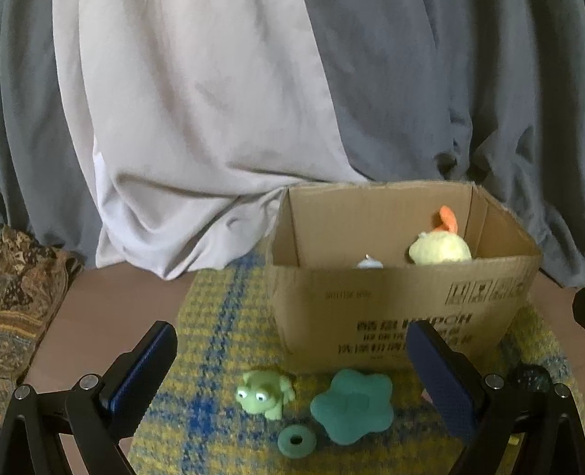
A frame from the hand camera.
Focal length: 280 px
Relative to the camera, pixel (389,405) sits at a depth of 21 cm.
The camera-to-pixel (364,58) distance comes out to 33 cm.
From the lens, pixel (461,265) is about 17 cm away.
